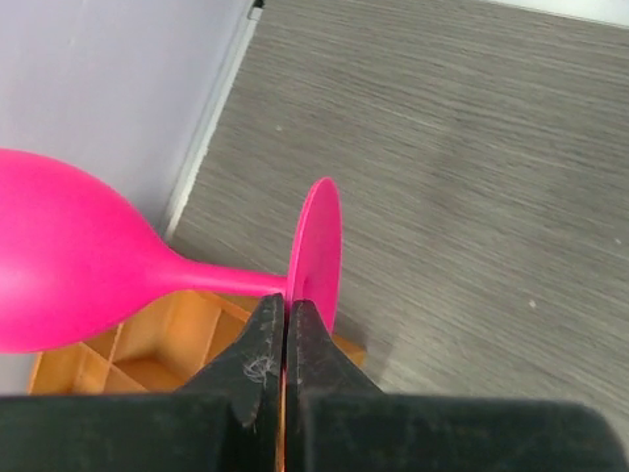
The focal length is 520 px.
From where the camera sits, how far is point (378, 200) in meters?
0.344

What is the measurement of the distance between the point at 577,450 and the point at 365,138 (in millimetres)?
331

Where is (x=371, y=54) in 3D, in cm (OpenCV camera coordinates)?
(3.9, -12.4, 35.8)

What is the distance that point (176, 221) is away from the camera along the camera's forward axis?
437mm

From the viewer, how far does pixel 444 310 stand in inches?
12.41

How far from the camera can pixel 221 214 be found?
1.340 feet

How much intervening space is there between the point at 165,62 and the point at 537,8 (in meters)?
0.282

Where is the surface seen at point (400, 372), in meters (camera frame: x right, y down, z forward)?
(0.054, 0.086, 0.324)

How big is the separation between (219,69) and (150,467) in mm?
458

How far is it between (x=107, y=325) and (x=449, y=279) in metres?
0.207

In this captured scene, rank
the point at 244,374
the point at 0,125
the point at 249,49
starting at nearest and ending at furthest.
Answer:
the point at 244,374, the point at 0,125, the point at 249,49

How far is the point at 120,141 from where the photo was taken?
426 millimetres

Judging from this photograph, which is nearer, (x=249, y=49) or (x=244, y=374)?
(x=244, y=374)

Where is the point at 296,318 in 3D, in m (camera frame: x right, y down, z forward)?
(-0.004, 0.020, 0.125)

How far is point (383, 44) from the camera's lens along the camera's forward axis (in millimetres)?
355

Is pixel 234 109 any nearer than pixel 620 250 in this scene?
No

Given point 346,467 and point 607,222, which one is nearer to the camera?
point 346,467

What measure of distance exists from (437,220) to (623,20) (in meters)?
0.145

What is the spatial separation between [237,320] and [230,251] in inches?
2.72

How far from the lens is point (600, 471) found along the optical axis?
32mm

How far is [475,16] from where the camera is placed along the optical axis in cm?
32.6

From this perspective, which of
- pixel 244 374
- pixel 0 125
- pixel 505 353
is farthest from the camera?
pixel 0 125

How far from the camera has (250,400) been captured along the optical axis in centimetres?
7.7
